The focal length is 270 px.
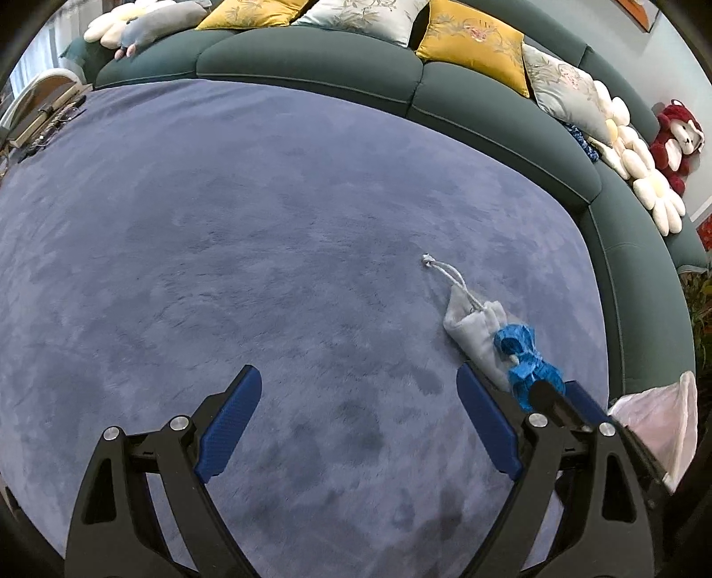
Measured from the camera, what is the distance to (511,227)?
0.242m

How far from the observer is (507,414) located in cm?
7.3

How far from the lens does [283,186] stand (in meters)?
0.203

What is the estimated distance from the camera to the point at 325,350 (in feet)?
0.504

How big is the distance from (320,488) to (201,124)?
13.45 inches

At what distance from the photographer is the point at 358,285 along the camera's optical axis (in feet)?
0.581

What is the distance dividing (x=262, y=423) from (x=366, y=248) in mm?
132

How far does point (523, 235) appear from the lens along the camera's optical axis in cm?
24.2

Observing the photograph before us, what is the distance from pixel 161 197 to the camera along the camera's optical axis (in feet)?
0.578

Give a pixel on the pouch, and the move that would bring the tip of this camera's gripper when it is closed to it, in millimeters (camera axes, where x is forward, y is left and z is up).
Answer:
(469, 334), offset (30, -71, 6)

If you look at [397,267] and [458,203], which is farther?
[458,203]

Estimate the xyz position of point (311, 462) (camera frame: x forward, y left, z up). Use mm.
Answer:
(123, 24, -93)

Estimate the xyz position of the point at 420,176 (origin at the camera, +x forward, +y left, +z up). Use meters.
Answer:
(0.243, -0.061, 0.108)

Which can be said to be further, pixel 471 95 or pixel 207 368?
pixel 471 95

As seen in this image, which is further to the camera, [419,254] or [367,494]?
[419,254]

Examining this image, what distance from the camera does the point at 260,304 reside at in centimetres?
15.8

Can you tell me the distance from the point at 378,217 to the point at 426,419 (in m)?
0.149

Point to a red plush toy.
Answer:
(673, 142)

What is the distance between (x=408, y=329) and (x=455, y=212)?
12.6cm
